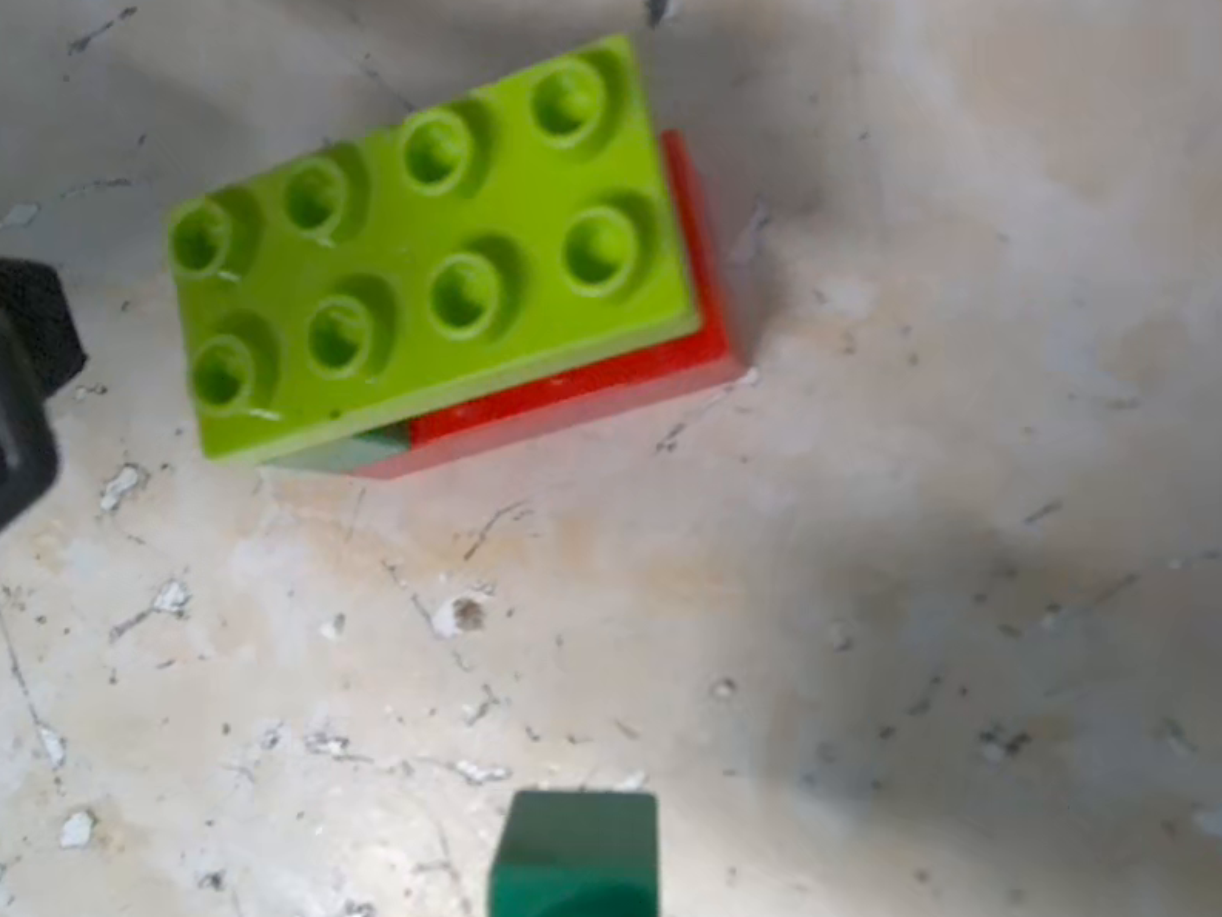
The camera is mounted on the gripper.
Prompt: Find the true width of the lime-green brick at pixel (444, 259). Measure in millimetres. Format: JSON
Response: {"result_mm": 31}

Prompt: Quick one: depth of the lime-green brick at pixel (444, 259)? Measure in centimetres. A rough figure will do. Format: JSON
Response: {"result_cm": 11}

